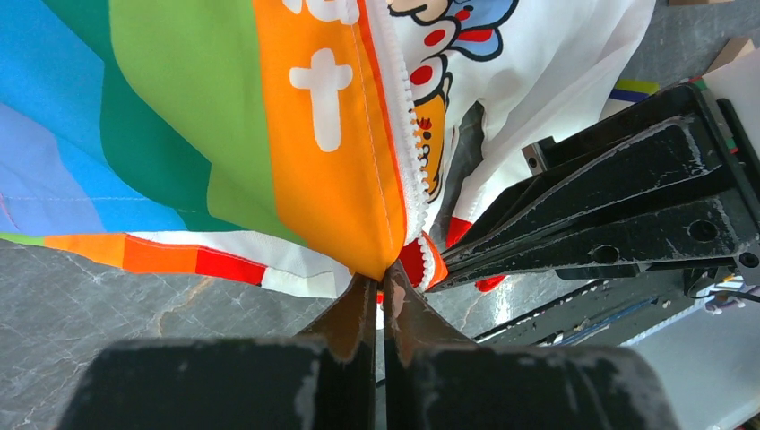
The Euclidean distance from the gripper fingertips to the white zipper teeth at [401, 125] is 57mm.
